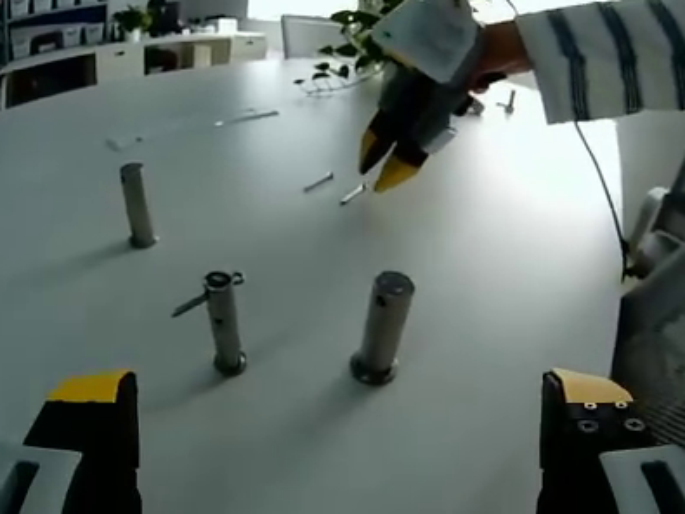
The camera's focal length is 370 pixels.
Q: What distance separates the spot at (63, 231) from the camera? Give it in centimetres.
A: 25.9 cm.
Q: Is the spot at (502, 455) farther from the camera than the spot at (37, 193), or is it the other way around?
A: The spot at (37, 193).
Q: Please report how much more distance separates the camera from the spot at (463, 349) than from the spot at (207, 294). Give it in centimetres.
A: 6.8 cm.
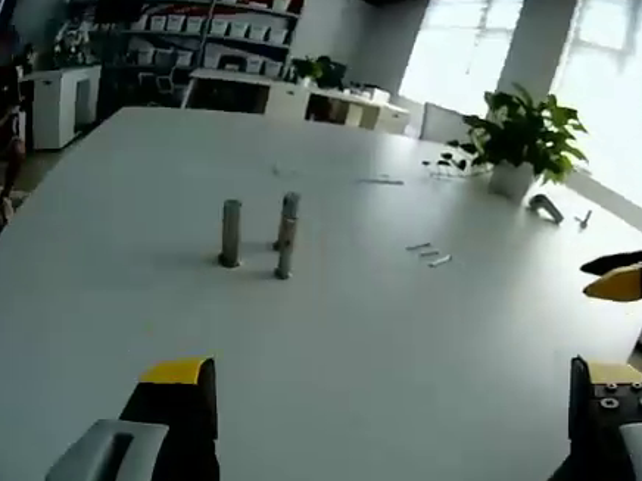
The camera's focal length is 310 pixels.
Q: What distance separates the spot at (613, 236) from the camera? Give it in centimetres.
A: 69.6 cm.
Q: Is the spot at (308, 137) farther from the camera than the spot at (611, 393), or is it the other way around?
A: The spot at (308, 137).
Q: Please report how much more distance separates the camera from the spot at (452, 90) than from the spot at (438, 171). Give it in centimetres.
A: 242.1 cm.
